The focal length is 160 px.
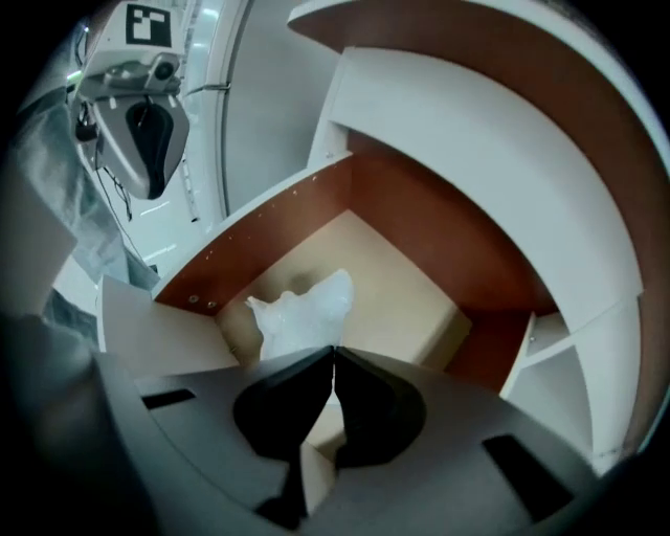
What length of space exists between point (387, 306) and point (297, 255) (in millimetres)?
140

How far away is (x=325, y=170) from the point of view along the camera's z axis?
15.5cm

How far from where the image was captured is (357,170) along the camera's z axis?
0.176 m

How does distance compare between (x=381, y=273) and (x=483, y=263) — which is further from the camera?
(x=381, y=273)

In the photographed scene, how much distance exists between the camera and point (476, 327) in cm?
16.6

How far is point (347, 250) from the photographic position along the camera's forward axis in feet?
0.726

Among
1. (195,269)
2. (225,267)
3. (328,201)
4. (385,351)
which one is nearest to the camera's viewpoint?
(195,269)

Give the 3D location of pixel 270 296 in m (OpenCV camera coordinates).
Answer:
(-0.088, 0.035, 0.202)

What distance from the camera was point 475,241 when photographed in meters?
0.124

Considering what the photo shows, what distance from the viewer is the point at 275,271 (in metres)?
0.213

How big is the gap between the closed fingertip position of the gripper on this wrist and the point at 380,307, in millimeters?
109

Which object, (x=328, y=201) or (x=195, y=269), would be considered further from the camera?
(x=328, y=201)

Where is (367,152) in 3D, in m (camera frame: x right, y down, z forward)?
(0.035, -0.131, 0.148)

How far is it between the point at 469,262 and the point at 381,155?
14.8 cm

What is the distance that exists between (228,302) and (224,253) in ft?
0.299

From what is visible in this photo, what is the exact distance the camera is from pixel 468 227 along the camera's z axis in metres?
0.123

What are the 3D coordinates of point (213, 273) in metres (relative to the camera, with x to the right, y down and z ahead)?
(-0.133, 0.003, 0.147)

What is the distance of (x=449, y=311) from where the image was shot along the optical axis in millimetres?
186

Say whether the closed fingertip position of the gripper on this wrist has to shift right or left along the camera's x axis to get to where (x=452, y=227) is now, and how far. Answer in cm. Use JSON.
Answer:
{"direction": "right", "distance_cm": 12.6}

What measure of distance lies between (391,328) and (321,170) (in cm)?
20.1

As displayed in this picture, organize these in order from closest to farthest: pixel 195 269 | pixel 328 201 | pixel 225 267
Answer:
pixel 195 269 < pixel 225 267 < pixel 328 201

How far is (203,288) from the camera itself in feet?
0.484

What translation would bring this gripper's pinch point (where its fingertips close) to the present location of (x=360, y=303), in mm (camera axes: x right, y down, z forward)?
(38, -12, 91)

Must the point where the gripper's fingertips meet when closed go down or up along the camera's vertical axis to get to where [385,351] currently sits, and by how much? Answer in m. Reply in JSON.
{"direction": "down", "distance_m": 0.045}

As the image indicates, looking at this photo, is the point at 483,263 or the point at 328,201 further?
the point at 328,201

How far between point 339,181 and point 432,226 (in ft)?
0.405

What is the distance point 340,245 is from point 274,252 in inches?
3.61
